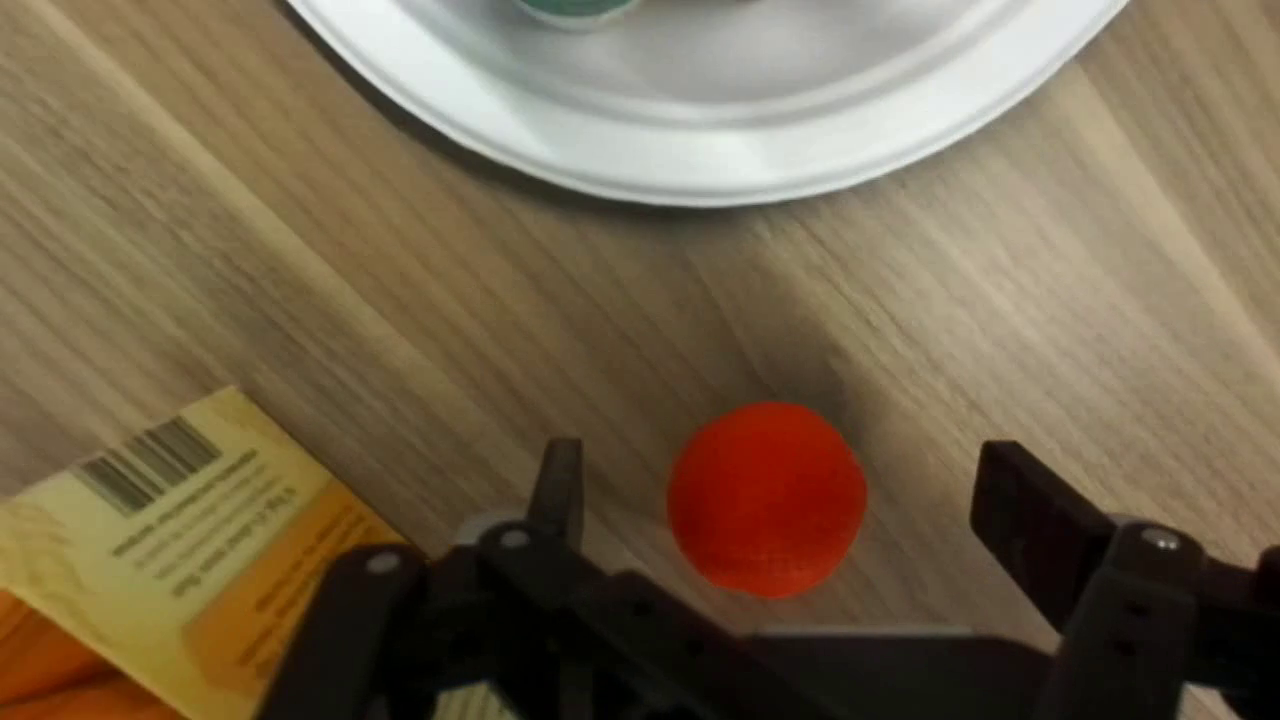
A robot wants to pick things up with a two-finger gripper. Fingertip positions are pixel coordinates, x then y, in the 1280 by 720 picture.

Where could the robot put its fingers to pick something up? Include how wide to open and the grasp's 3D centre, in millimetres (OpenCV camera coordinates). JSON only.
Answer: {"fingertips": [[631, 528], [880, 419]], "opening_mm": 66, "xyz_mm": [27, 27, 179]}

